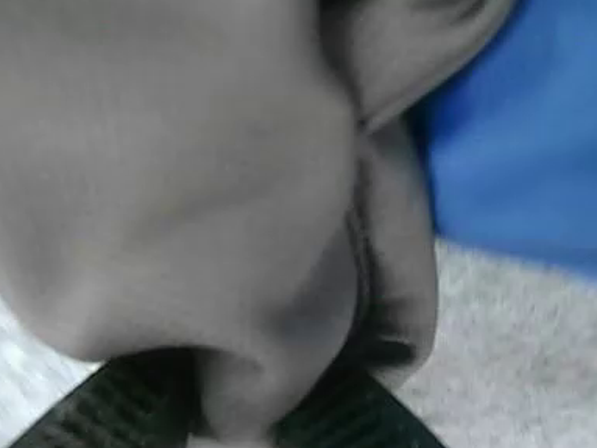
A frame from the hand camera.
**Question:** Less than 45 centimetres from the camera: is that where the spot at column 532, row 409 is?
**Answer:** Yes

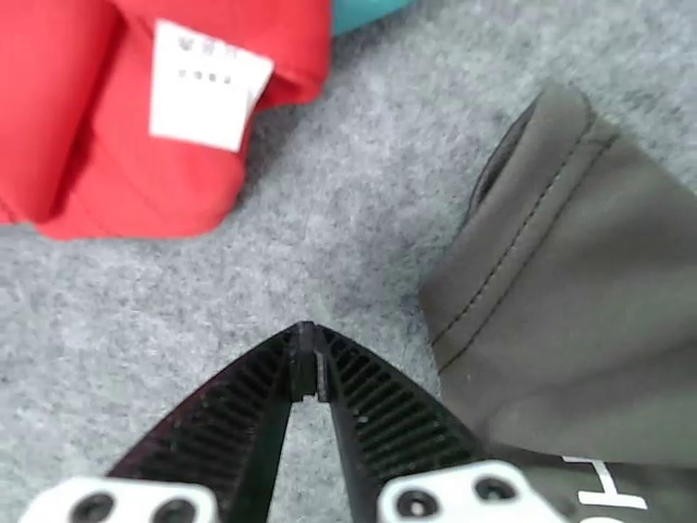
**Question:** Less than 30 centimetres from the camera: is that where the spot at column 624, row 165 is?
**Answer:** Yes

